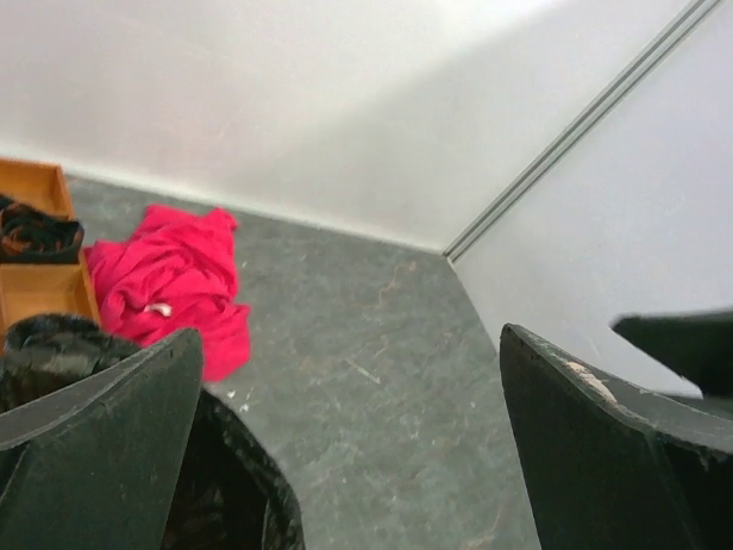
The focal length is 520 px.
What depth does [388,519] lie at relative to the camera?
66.5 cm

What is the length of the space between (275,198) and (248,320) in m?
0.275

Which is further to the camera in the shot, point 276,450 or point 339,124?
point 339,124

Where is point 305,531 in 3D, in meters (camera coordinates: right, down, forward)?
(-0.071, 0.297, 0.592)

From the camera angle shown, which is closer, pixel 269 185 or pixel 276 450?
pixel 276 450

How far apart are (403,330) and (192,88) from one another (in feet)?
1.732

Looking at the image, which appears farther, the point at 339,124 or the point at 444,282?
the point at 444,282

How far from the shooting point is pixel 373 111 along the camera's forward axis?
0.853 m

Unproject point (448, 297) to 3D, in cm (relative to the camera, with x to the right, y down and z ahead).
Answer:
(17.2, 4.6, 109.2)

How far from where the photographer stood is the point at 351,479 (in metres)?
0.672

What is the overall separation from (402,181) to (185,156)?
1.339ft

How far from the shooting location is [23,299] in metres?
0.569

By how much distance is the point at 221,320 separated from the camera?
66.5 cm

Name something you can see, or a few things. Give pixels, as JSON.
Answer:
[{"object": "trash bag", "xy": [230, 499]}]

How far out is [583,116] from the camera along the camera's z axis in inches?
39.76

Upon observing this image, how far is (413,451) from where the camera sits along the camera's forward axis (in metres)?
0.764

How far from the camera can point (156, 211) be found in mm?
754

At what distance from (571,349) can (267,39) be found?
2.474 feet
